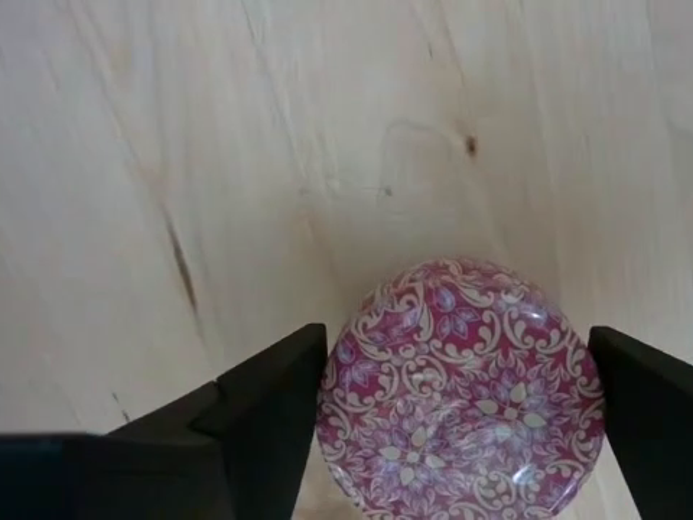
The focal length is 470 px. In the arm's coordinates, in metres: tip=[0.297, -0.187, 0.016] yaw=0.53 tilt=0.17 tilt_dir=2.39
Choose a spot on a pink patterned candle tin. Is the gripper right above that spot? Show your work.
Pink patterned candle tin: at (461, 389)
Where the gripper would land: (456, 346)
Offset right in the picture ≈ 0.000 m
Offset up in the picture ≈ -0.001 m
Picture right, in the arm's axes = (cos(yaw), sin(yaw)) = (cos(0.53), sin(0.53)) = (0.863, 0.506)
Picture up, in the arm's axes = (-sin(yaw), cos(yaw)) = (-0.506, 0.863)
Move = offset right · picture right + offset up · picture up = 0.000 · (0.863, 0.506) + (-0.001) · (-0.506, 0.863) = (0.001, -0.001) m
New position = tip + move = (0.297, -0.187) + (0.001, -0.001) = (0.298, -0.188) m
Length of the move = √(0.001² + (-0.001)²) = 0.001 m
Lined up (within 0.02 m)? 0.001 < 0.02, so yes
